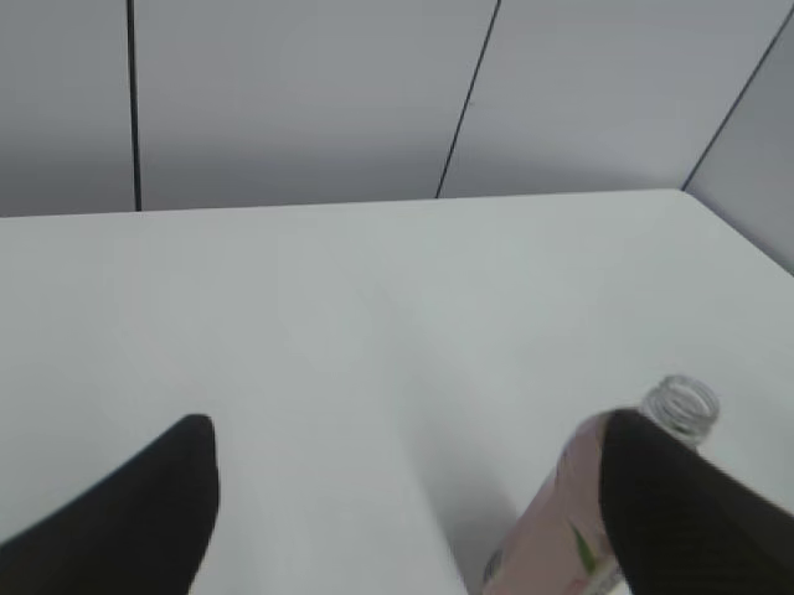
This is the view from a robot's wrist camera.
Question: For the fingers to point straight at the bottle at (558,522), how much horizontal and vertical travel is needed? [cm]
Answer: 7.5cm to the right and 14.3cm down, then it's aligned.

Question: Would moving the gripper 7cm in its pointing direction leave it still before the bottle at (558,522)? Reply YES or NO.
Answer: YES

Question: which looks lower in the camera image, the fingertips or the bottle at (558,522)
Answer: In the camera image, the bottle at (558,522) appears lower than the fingertips.

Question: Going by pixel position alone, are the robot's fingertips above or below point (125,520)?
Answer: The robot's fingertips appear above point (125,520) in the photo.

